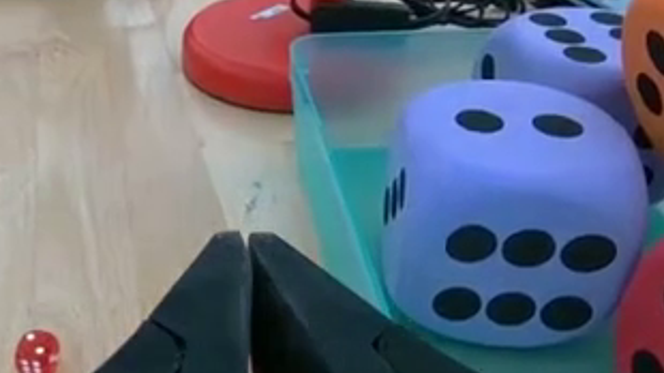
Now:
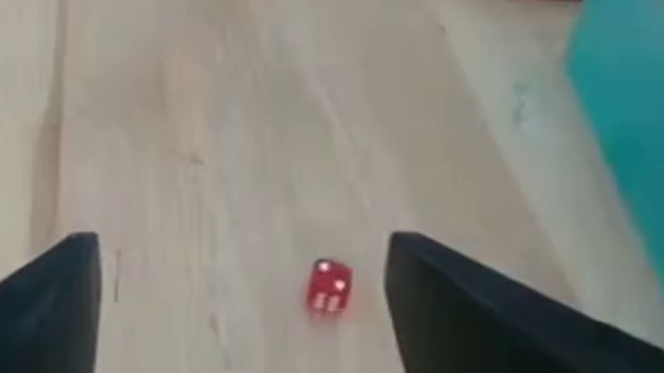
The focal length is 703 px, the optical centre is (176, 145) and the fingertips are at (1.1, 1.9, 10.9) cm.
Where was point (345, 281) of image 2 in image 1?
[46, 347]
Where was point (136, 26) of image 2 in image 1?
out of view
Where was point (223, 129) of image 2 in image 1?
out of view
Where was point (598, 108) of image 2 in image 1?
[309, 191]
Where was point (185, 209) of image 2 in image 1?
out of view
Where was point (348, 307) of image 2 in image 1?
[53, 369]
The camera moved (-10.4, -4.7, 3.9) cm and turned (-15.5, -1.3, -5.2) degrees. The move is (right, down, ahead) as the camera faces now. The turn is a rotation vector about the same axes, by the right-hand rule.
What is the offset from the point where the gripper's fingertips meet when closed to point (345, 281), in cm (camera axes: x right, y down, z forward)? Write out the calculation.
Same point in image 1: (46, 347)
Lens distortion: small
Corrected for the turn = (46, 347) rotated by (15.5, 1.3, 5.2) degrees = (58, 140)
Disparity in x = 58 - 345 = -287 px
Pixels from centre = 58 - 176 = -118 px
Depth = (focal length * move right - pixels from centre * move ahead) / disparity = (703 * (-10.4) - (-118) * 3.9) / (-287) = (-7311.2 - (-460.2)) / (-287) = -6851 / (-287) = 23.9 cm
Right of the camera = (x - centre x) * depth / focal length = (345 - 176) * 23.9 / 703 = 5.7 cm
Down from the camera = (y - centre y) * depth / focal length = (281 - 145) * 23.9 / 703 = 4.6 cm
Offset = (right, down, depth) - fingertips = (5.7, 4.6, 23.9) - (1.1, 1.9, 10.9) = (4.6, 2.7, 13.0) cm
If I closed now, would that point be between the fingertips? no
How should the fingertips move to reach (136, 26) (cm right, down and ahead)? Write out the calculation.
Same point in image 1: out of view, so can't triangulate
Depth by eye: about 34.7 cm
Right of the camera = (x - centre x) * depth / focal length = (136 - 176) * 34.7 / 703 = -2.0 cm
Down from the camera = (y - centre y) * depth / focal length = (26 - 145) * 34.7 / 703 = -5.9 cm
Offset = (right, down, depth) - fingertips = (-2.0, -5.9, 34.7) - (1.1, 1.9, 10.9) = (-3.1, -7.8, 23.8) cm
If I closed now, would that point be between the fingertips? no
